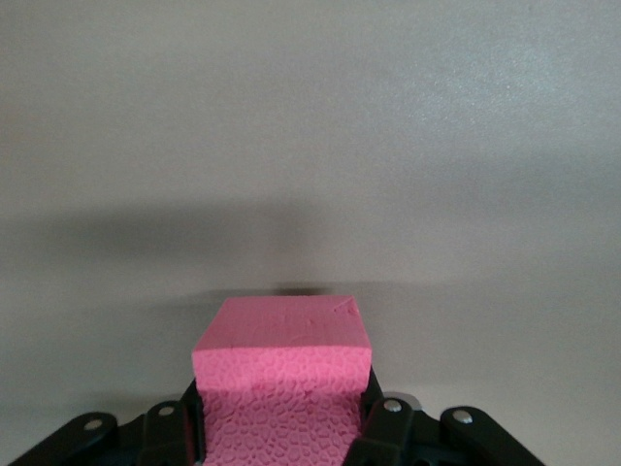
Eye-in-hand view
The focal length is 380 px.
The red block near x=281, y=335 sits 131 millimeters from the camera.
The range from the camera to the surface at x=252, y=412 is 122 millimeters.
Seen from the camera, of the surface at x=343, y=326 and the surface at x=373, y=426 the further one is the surface at x=343, y=326.
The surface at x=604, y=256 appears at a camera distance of 198 millimeters.
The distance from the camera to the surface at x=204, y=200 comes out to 199 millimeters.
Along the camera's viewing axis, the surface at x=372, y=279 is 205 millimeters out.
